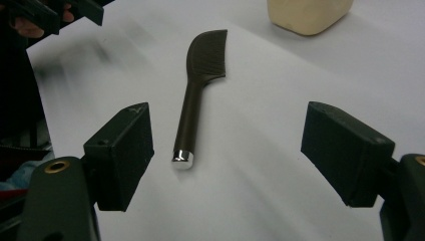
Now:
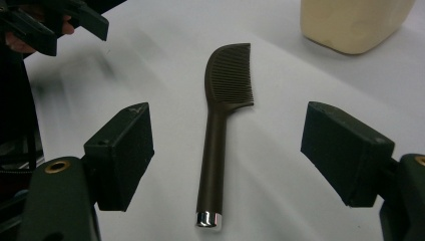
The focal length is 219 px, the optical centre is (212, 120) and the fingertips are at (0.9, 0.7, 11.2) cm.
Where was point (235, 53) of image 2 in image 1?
[213, 38]
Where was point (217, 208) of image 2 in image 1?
[189, 147]
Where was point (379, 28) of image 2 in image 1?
[327, 11]
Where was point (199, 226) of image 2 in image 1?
[174, 161]
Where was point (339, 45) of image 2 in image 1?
[297, 28]
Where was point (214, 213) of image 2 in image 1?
[186, 151]
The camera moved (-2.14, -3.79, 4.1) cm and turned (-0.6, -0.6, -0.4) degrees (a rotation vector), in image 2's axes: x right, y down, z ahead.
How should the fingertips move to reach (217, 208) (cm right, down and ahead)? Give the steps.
Same point in image 1: (189, 147)
Lens distortion: small
Without the rotation = (189, 147) rotated by (0.6, 0.6, 0.4) degrees = (191, 144)
Shift in y = 144 - 208 = -64 px
Pixels from centre = 144 - 120 = 24 px
Depth = (focal length * move down - pixels from centre * move ahead) / shift = (219 * (-3.79) - 24 * 4.1) / (-64) = (-830.01 - 98.4) / (-64) = -928.41 / (-64) = 14.5 cm
Right of the camera = (x - centre x) * depth / focal length = (217 - 212) * 14.5 / 219 = 0.3 cm
Down from the camera = (y - centre y) * depth / focal length = (208 - 120) * 14.5 / 219 = 5.8 cm
From the fingertips = (right, down, depth) - fingertips = (0.3, 5.8, 14.5) - (0.9, 0.7, 11.2) = (-0.6, 5.1, 3.3) cm
Between the fingers? no
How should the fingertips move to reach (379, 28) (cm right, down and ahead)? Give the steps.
Same point in image 1: (327, 11)
Lens distortion: small
Without the rotation = (327, 11) rotated by (0.6, 0.6, 0.4) degrees = (331, 8)
Shift in x = 331 - 379 = -48 px
Pixels from centre = 331 - 212 = 119 px
Depth = (focal length * move right - pixels from centre * move ahead) / shift = (219 * (-2.14) - 119 * 4.1) / (-48) = (-468.66 - 487.9) / (-48) = -956.56 / (-48) = 19.9 cm
Right of the camera ~ 15.4 cm
Down from the camera ~ -8.4 cm
From the fingertips = (right, down, depth) - fingertips = (15.4, -8.4, 19.9) - (0.9, 0.7, 11.2) = (14.5, -9.1, 8.7) cm
Between the fingers? no
